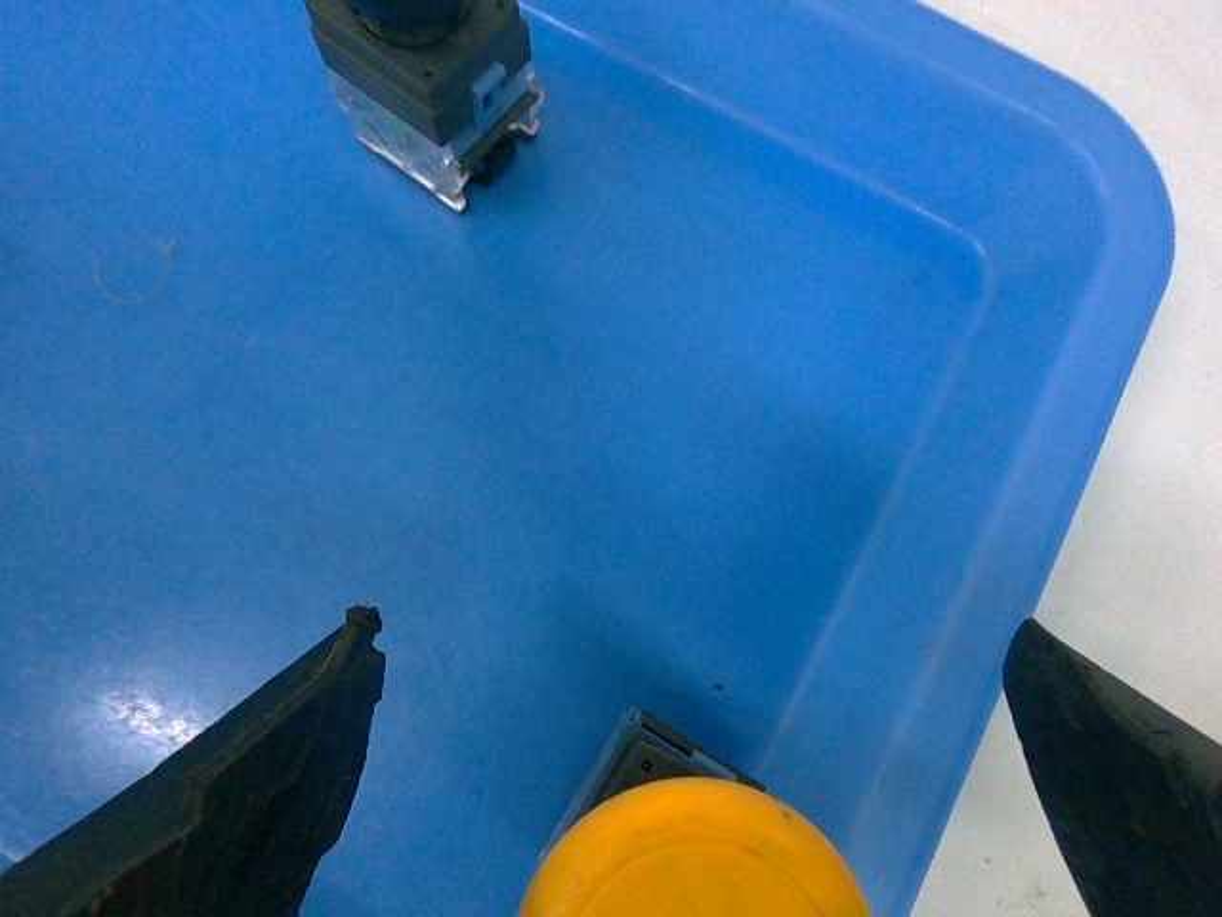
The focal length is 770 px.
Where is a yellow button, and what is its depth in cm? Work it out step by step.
Location: (690, 849)
Opposite edges: (554, 847), (833, 847)
Apparent span = 833 − 554 = 279 px
Actual span ≈ 3.0 cm
Depth = focal length × actual span / apparent span = 770 × 3.0 / 279 = 8.3 cm
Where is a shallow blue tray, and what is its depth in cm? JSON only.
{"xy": [995, 476], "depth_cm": 14.6}
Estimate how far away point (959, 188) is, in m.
0.179
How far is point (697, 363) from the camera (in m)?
0.175
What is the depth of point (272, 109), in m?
0.187
